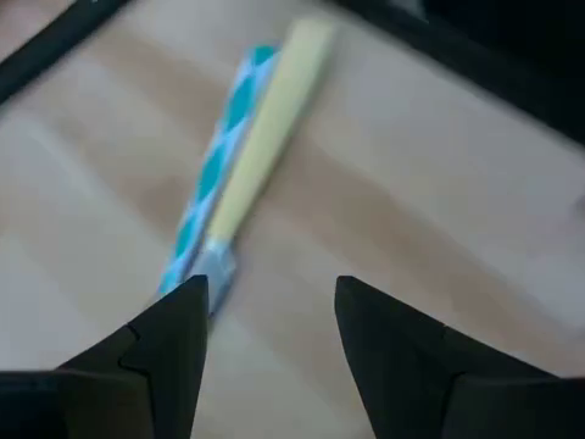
> So if I just push forward from here, do I pass within 3cm of the pale yellow handle at (308,44)?
no
> displacement to the teal-and-white handle at (254,72), fingertip origin, gripper axes
left: 0.3cm, up: 5.9cm, forward: 9.5cm
> How far must you still advance to be level with the pale yellow handle at (308,44)?
approx. 9.6cm
